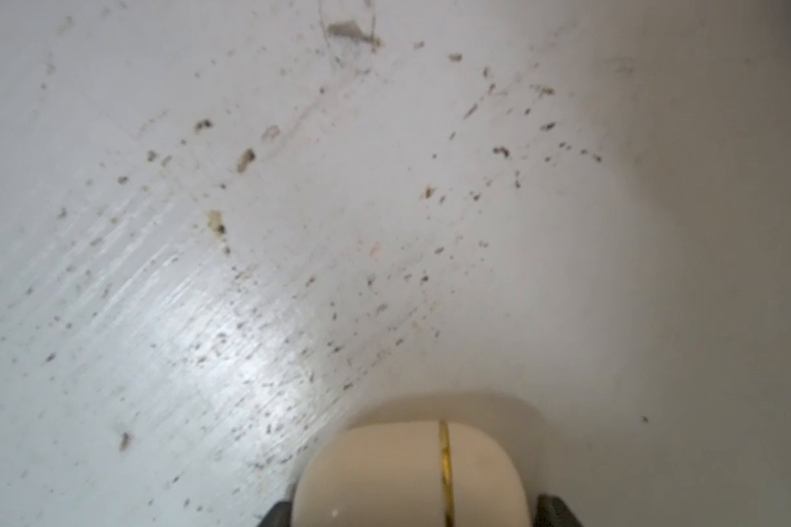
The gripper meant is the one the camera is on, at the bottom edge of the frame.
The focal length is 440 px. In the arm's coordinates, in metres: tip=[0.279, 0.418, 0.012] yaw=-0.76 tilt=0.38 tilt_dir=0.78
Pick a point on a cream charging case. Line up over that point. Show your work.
Cream charging case: at (410, 518)
Where the gripper would land: (411, 525)
Offset right in the picture: about 0.000 m
Offset up in the picture: about 0.012 m
Picture right, in the arm's axes = (cos(yaw), sin(yaw)) = (cos(-0.76), sin(-0.76)) = (0.725, -0.689)
Picture up, in the arm's axes = (-sin(yaw), cos(yaw)) = (0.689, 0.725)
Move = offset right * picture right + offset up * picture up = 0.000 * (0.725, -0.689) + 0.012 * (0.689, 0.725) = (0.008, 0.009) m
New position = tip + move = (0.279, 0.418) + (0.008, 0.009) = (0.287, 0.427) m
Distance to move = sqrt(0.008^2 + 0.009^2) = 0.012 m
Lined up before moving (within 0.02 m)? 0.012 < 0.02, so yes
